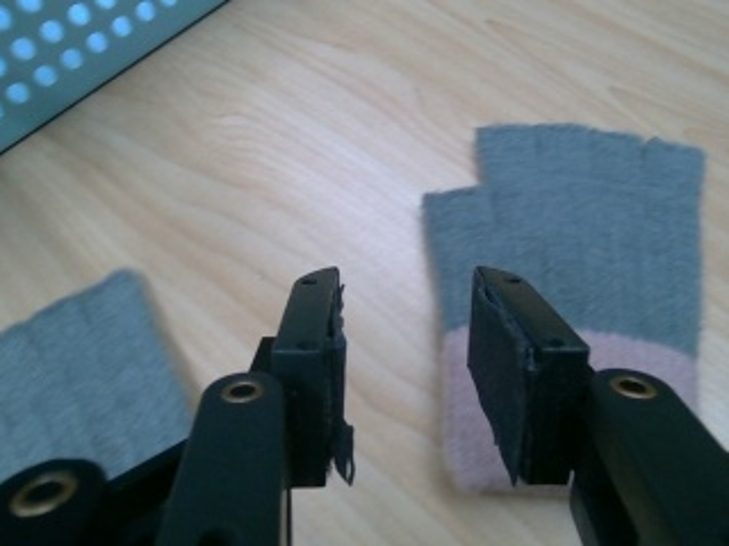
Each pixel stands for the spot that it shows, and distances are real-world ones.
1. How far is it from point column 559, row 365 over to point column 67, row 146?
10.3 inches
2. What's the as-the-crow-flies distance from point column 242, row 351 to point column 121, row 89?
6.7 inches
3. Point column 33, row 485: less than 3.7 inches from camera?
yes
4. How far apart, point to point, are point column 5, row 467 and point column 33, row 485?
6.1 inches
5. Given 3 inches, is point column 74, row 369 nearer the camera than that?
no
